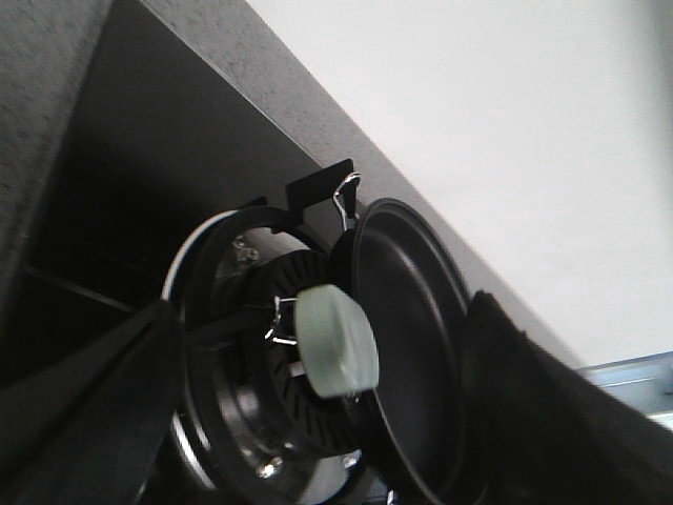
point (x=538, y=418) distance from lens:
8.2 centimeters
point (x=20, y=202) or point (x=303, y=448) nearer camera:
point (x=20, y=202)
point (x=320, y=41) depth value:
43.5 centimeters
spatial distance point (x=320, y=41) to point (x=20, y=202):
29.5 centimeters
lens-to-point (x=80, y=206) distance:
22.4 centimeters
